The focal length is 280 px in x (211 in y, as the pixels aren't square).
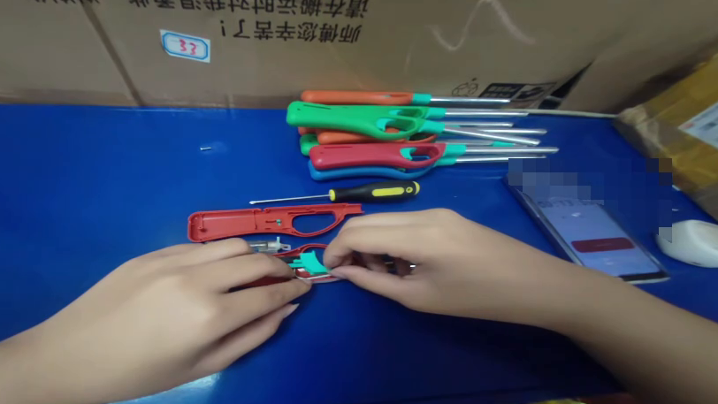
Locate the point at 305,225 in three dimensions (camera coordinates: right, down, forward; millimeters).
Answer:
(-47, 27, 244)

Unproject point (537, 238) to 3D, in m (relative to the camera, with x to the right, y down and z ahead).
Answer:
(0.161, 0.048, 0.308)

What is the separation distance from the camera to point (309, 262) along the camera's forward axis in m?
0.209

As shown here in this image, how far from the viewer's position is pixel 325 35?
29.6 centimetres

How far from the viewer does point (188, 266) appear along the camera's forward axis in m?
0.122

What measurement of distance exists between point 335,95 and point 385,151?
111mm

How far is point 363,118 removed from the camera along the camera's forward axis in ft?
0.967

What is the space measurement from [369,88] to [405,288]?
308mm

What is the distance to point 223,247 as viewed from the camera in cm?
14.6

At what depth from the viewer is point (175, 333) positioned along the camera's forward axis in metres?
0.098

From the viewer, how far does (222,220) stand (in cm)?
22.2

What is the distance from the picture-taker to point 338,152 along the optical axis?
0.900ft

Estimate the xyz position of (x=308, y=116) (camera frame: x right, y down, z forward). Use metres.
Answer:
(-0.048, -0.103, 0.273)

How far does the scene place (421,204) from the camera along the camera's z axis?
0.994 ft

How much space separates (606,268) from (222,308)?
1.041ft

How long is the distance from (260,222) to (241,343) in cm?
12.6

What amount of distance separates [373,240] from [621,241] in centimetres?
27.4
